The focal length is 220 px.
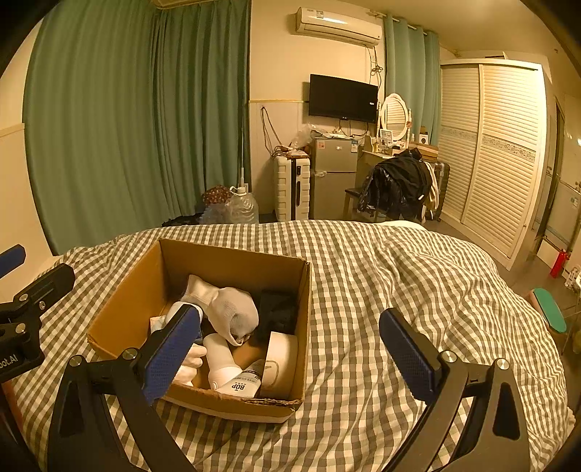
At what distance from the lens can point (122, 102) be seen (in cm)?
101.1

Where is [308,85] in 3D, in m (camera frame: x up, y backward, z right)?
(1.565, -1.821, 0.184)

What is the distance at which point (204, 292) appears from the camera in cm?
29.2

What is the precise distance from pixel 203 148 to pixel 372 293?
88.22 inches

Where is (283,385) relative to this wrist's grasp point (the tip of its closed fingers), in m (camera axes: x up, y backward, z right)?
(-0.103, -0.062, -0.008)

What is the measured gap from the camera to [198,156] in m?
2.03

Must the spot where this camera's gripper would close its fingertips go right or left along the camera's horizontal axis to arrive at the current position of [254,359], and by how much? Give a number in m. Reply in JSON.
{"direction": "left", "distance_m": 0.047}

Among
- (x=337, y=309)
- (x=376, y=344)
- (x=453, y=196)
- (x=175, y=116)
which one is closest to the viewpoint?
(x=376, y=344)

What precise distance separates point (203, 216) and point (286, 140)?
3.551 feet

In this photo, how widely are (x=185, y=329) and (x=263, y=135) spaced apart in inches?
87.57

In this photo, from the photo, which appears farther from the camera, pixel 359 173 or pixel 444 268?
pixel 359 173

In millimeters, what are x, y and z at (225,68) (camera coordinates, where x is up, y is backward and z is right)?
(1738, -1655, -635)

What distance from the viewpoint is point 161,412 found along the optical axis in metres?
0.18

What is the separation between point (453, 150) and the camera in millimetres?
1952

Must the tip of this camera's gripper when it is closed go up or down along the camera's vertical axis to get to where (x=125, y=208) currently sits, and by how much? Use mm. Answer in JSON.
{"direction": "up", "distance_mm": 283}

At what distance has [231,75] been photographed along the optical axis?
1702 mm

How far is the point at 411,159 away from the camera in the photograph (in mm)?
1190

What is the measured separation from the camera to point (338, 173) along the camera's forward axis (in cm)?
190.7

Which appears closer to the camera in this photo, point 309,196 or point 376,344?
point 376,344

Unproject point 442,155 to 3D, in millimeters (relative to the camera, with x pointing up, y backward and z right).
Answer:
(1098, -2154, 1883)

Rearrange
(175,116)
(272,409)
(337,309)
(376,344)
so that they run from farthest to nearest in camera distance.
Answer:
(175,116)
(337,309)
(376,344)
(272,409)

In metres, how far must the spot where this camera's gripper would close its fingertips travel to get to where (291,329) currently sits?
0.18

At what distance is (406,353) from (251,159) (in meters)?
2.26

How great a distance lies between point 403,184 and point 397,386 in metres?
1.24

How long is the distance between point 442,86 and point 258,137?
241.5 centimetres

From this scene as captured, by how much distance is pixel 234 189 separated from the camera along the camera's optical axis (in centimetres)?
170.3

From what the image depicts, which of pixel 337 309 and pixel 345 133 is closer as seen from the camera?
pixel 337 309
